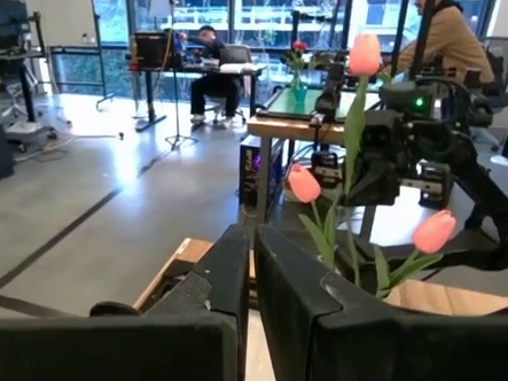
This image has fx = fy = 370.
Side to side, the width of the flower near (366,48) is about 1.2 inches.
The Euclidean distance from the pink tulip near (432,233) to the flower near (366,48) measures 8.1 inches.
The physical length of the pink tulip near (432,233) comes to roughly 1.8 inches.
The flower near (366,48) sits 15.9 inches from the camera.
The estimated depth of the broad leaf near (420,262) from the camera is 15.8 inches.
